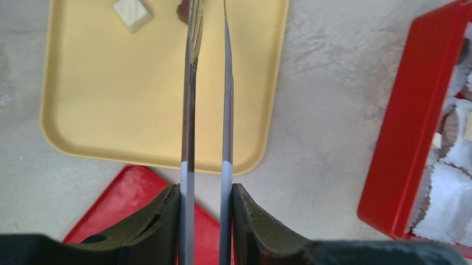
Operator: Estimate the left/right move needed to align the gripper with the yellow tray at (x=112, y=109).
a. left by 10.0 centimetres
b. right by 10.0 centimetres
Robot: a. left by 10.0 centimetres
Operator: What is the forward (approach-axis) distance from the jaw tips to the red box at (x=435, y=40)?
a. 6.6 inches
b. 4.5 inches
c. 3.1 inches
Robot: a. 6.6 inches
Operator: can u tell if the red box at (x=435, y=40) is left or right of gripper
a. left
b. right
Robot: b. right
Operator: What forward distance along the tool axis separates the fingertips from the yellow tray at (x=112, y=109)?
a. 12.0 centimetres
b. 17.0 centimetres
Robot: a. 12.0 centimetres
